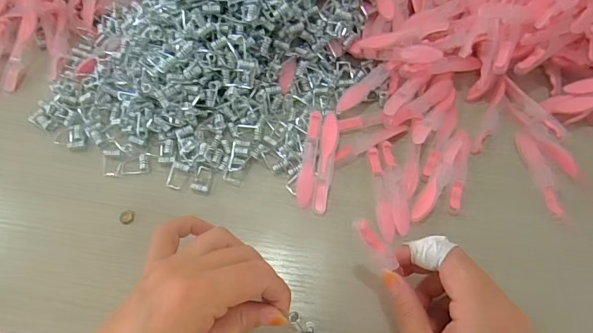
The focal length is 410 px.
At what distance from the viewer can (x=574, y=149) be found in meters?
0.334

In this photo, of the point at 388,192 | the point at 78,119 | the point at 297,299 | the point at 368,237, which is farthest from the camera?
the point at 78,119

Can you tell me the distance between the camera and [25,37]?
37.8cm

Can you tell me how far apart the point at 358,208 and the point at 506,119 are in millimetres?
156

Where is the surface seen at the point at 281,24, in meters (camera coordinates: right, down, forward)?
(-0.013, -0.122, 0.356)

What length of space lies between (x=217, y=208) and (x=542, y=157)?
0.878 feet

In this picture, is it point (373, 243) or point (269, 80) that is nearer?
point (373, 243)

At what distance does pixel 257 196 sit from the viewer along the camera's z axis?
32.5 cm

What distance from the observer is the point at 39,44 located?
1.273ft

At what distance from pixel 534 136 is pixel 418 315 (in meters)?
0.201

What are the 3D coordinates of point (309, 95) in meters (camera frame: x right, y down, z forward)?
(0.011, -0.062, 0.365)

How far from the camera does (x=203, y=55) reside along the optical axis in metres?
0.340

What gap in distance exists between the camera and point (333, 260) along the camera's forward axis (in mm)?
298

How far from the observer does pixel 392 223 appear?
30.7cm

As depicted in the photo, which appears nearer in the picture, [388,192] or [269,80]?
[388,192]

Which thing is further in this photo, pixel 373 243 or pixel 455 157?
pixel 455 157

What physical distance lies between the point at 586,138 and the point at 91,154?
1.352 feet

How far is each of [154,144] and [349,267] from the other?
0.189 m

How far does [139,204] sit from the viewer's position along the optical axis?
319mm

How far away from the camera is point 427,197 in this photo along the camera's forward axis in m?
0.313

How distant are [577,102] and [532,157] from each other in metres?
0.066

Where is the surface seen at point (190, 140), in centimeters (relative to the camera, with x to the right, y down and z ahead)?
(-8.7, -2.0, 33.6)

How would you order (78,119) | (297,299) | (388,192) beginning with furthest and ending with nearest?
(78,119), (388,192), (297,299)
